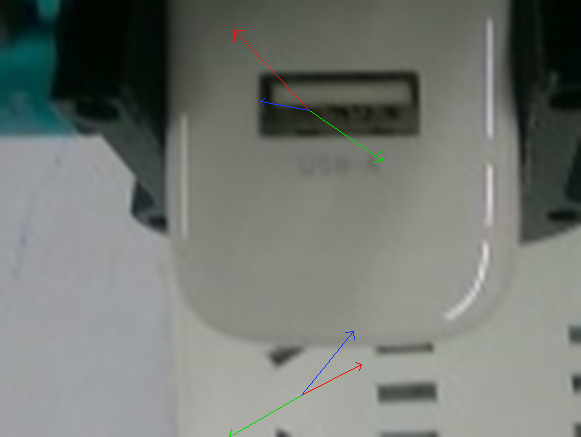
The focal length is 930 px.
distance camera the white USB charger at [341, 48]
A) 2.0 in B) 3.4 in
B
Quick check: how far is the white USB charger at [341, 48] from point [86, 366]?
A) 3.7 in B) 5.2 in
A
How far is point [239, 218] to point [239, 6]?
0.8 in.
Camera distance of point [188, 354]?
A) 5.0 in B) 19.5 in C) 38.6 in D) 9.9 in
A
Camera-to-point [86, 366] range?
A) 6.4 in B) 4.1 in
A
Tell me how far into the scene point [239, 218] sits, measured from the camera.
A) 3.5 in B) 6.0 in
A
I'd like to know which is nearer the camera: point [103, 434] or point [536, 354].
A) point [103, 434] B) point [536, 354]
B
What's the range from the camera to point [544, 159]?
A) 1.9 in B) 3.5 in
B
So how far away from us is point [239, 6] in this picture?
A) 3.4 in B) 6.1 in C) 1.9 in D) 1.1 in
A
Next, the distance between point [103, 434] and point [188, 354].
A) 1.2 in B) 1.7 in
B
